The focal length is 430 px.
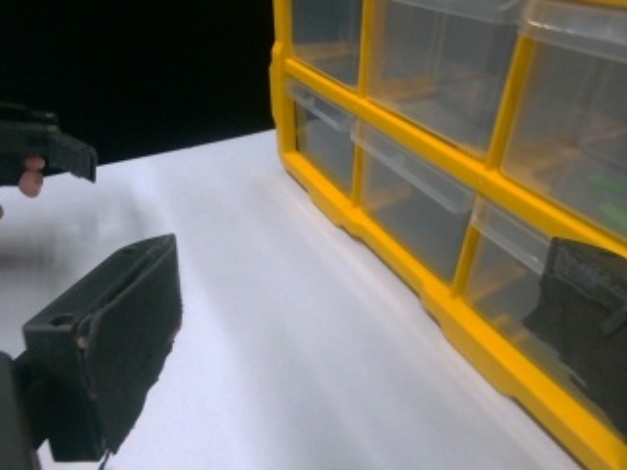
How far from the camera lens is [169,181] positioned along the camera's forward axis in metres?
0.46

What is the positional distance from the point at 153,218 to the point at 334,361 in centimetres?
22.9

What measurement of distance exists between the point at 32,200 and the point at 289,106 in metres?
0.28

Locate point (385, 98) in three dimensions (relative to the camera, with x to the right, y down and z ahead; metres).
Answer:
(0.048, -0.092, 0.286)

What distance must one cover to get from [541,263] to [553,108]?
70mm

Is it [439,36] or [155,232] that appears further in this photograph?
[155,232]

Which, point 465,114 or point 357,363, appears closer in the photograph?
point 465,114

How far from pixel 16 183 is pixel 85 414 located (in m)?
0.32

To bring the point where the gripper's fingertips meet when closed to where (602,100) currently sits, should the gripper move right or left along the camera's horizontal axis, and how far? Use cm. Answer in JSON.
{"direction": "right", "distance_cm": 10.5}

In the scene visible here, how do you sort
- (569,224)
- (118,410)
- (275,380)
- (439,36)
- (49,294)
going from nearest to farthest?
1. (118,410)
2. (569,224)
3. (439,36)
4. (275,380)
5. (49,294)

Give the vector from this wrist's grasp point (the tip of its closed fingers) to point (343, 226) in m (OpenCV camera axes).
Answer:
(0.017, -0.014, 0.259)

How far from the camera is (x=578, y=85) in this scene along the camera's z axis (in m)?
0.17

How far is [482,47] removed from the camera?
0.21m

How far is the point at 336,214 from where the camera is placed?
37.6cm

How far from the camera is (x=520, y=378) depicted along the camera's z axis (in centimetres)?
23.3

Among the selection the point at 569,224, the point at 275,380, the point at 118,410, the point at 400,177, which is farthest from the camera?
the point at 400,177

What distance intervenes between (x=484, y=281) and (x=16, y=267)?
1.186 ft

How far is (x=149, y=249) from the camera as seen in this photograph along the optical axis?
3.31 inches

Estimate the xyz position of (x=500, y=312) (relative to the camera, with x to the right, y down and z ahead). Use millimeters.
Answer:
(110, 46, 250)

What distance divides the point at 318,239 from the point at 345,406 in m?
0.16

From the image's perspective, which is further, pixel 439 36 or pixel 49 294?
pixel 49 294

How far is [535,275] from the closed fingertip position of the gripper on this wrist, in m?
0.15

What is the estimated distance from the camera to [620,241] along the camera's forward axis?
0.17 metres

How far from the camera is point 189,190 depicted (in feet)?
1.44

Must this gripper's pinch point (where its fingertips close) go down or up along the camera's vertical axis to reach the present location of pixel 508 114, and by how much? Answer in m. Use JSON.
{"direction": "up", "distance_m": 0.064}

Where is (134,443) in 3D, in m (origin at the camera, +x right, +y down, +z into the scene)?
(-0.098, 0.115, 0.233)

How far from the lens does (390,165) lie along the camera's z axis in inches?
11.11
